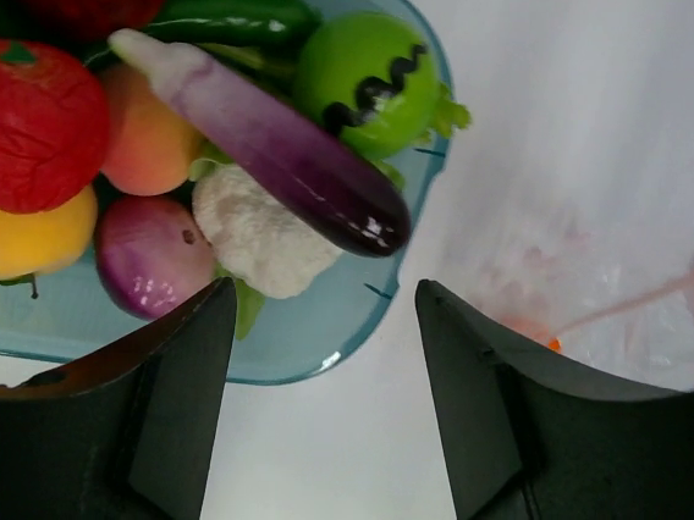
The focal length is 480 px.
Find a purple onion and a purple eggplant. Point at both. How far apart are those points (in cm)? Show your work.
Purple onion: pixel (150, 256), depth ≈ 26.3 cm
Purple eggplant: pixel (274, 147), depth ≈ 22.9 cm
Gap across the image ≈ 9.1 cm
Depth gap = 26.3 - 22.9 = 3.4 cm
Straight-line distance = sqrt(gap across the image^2 + depth gap^2) = sqrt(9.1^2 + 3.4^2) = 9.7 cm
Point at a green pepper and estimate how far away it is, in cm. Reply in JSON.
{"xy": [251, 18], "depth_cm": 26.6}
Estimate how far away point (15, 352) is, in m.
0.235
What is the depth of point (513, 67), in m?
0.423
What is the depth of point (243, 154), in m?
0.231
